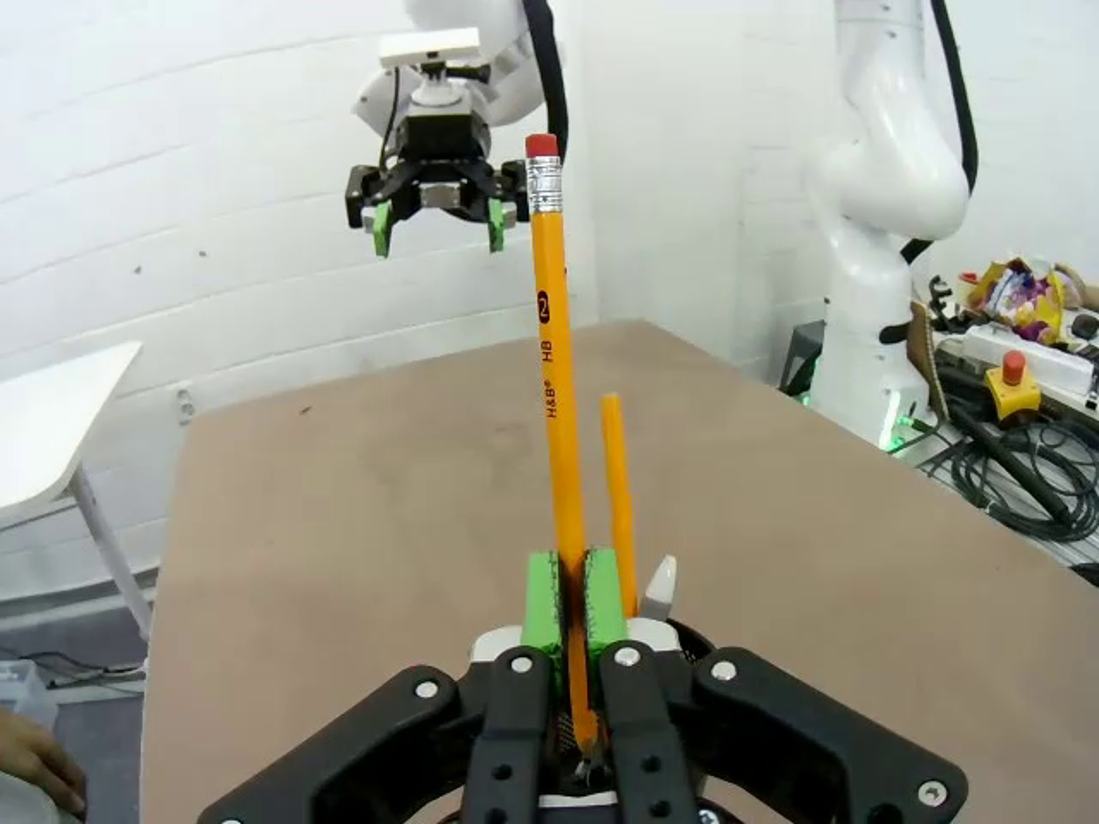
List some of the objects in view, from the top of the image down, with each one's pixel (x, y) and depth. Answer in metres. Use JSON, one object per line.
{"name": "white power strip", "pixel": [988, 344], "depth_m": 0.807}
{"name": "white table", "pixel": [47, 416], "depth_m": 0.690}

